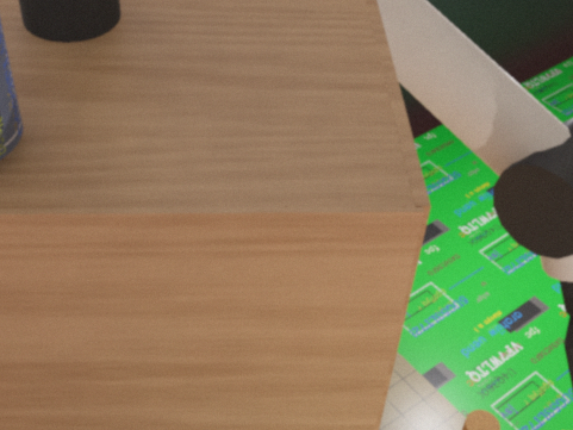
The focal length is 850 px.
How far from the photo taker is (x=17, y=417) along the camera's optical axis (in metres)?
0.52

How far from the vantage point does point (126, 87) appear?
0.47 metres

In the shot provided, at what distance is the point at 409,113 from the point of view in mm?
1424

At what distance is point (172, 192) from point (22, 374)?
0.520ft

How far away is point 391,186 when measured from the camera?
0.42 meters

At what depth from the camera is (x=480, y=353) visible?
3.548 feet

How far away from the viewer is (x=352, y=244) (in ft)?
1.39

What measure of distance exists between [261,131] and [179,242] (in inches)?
3.05

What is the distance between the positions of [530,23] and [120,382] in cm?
122.5

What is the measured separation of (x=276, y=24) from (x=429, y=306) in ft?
2.23

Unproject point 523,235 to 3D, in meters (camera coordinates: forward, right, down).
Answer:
(0.673, 0.188, 0.016)

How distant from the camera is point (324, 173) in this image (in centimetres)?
42.8

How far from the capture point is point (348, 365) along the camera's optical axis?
497mm

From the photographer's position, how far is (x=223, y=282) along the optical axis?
0.44 m

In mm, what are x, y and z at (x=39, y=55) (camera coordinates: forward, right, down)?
(490, -144, -93)

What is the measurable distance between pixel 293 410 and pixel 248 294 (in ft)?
0.38

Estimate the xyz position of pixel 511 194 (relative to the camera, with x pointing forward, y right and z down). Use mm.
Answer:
(661, 175, -16)
